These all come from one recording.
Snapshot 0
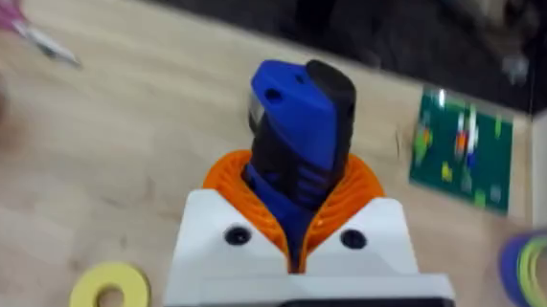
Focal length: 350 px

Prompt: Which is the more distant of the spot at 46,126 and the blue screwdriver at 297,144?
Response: the spot at 46,126

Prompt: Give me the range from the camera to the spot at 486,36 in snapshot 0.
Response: 69 inches

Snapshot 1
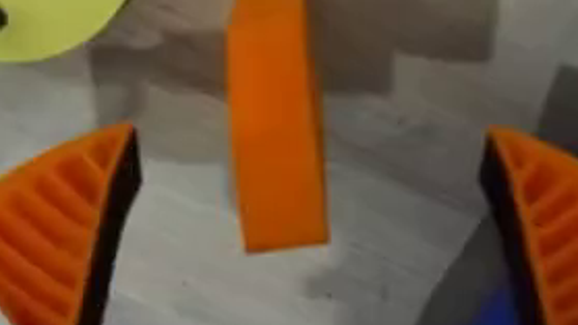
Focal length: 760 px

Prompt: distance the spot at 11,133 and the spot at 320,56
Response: 4 inches

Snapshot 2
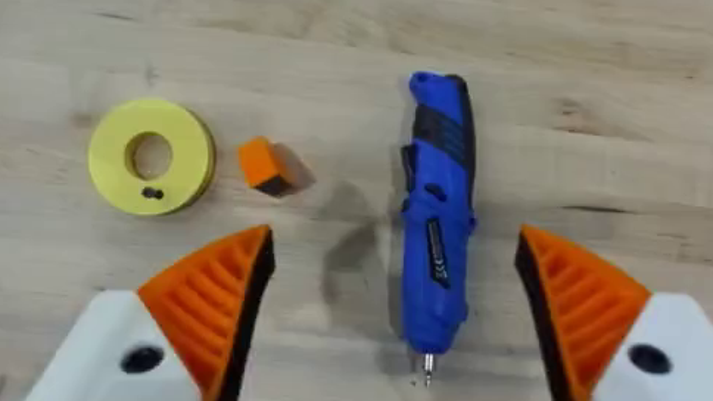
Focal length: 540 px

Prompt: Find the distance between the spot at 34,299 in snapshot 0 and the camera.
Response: 17 inches

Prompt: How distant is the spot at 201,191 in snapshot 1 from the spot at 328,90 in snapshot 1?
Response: 2 inches

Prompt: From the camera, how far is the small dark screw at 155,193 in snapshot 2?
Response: 16 inches

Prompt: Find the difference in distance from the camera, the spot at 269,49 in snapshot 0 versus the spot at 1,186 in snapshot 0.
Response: 4 inches

